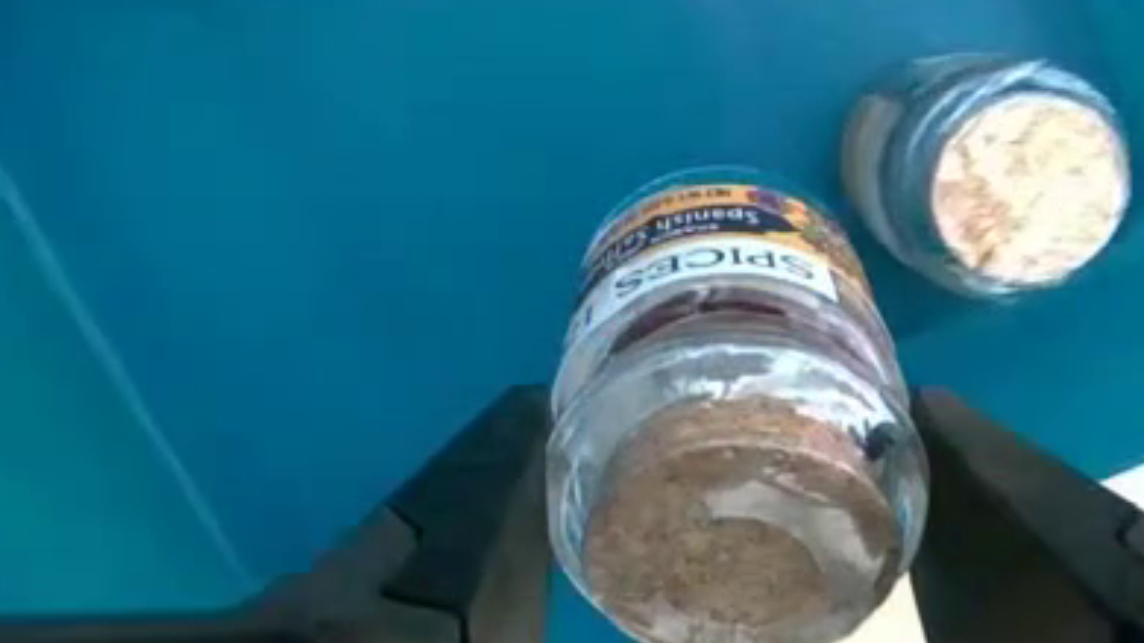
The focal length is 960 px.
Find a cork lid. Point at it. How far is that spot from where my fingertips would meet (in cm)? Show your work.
Where the fingertips would meet: pixel (739, 422), depth ≈ 10.9 cm
Cork lid: pixel (734, 518), depth ≈ 8.6 cm
Forward = object depth - fingertip depth = 8.6 - 10.9 = -2.3 cm
Right of the fingertips ≈ -0.3 cm
Down from the fingertips ≈ 0.5 cm
Straight-line distance = sqrt(forward^2 + right^2 + down^2) = sqrt((-2.3)^2 + (-0.3)^2 + 0.5^2) = 2.4 cm
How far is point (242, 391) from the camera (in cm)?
22.6
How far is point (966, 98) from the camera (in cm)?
15.1
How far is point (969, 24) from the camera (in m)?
0.201
